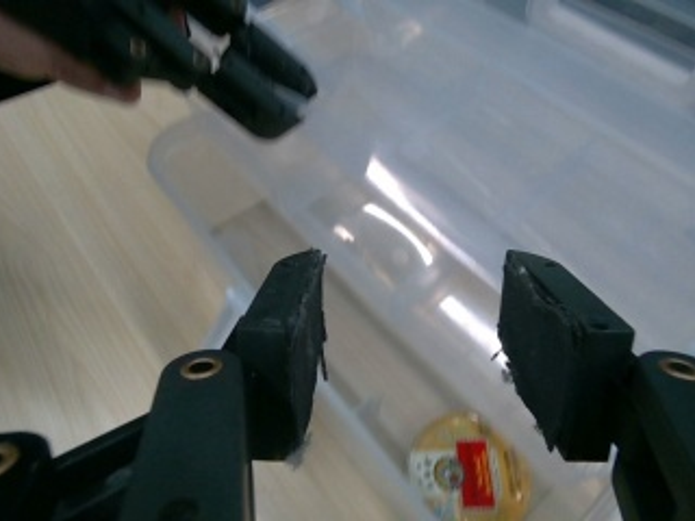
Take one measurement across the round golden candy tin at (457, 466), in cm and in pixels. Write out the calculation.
Real size ≈ 7.0 cm
Edges: (409, 466), (526, 466)
Size in pixels = 526 − 409 = 117 px
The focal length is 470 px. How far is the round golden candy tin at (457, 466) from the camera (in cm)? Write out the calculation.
Depth = focal length × real size / size in pixels = 470 × 7.0 / 117 = 28.1 cm
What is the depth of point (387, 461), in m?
0.29
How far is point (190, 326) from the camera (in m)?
0.34
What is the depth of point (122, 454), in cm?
6.4
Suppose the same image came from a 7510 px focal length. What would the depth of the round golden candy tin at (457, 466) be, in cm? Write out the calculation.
Depth = focal length × real size / size in pixels = 7510 × 7.0 / 117 = 449.3 cm
